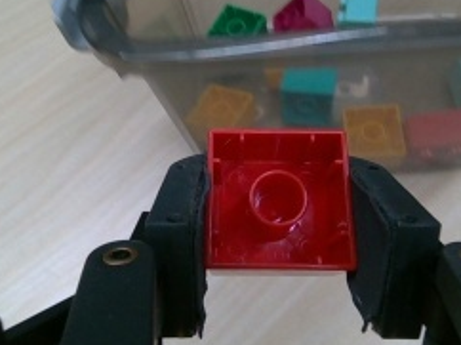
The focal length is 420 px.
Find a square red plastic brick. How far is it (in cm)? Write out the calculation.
Location: (279, 199)
Endpoints: (280, 130), (280, 267)
Size in the image = 267 − 130 = 137 px
True size ≈ 3.3 cm
Distance = focal length × true size / size in the image = 420 × 3.3 / 137 = 10.1 cm
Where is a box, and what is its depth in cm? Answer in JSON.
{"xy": [147, 21], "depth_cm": 20.5}
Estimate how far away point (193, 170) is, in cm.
9.8
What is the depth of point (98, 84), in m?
0.315
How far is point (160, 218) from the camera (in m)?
0.077
